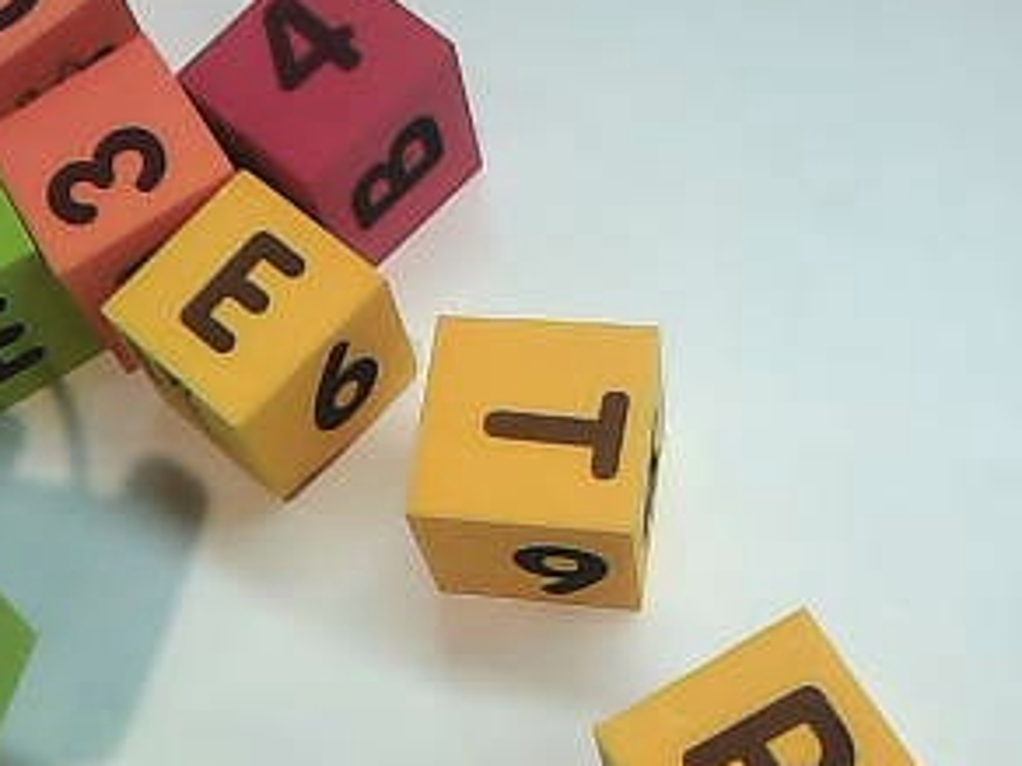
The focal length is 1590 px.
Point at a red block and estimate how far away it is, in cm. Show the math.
Location: (330, 85)
Edges: (248, 6), (444, 202)
Size in pixels = √((444 - 248)² + (202 - 6)²) = 277 px
Actual size ≈ 7.0 cm
Distance = focal length · actual size / size in pixels = 1590 · 7.0 / 277 = 40.2 cm
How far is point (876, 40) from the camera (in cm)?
42.1
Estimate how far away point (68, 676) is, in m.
0.41
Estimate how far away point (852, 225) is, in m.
0.41
